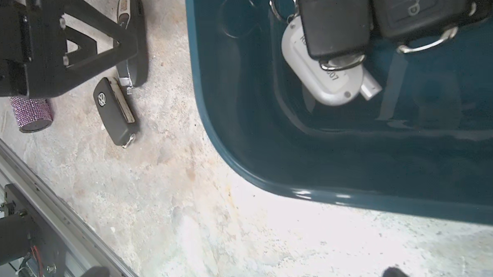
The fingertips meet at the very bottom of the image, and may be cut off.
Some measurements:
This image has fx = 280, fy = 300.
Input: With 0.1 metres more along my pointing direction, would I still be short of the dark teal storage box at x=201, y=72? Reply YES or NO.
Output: NO
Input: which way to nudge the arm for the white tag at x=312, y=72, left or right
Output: right
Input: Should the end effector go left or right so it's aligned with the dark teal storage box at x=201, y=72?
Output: left
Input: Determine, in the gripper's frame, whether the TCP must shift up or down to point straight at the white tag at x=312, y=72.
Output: up
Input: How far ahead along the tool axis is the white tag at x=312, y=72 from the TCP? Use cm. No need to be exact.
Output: 9
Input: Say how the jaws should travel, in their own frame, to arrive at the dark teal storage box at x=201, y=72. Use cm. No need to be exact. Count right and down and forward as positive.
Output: -2, -4, 7
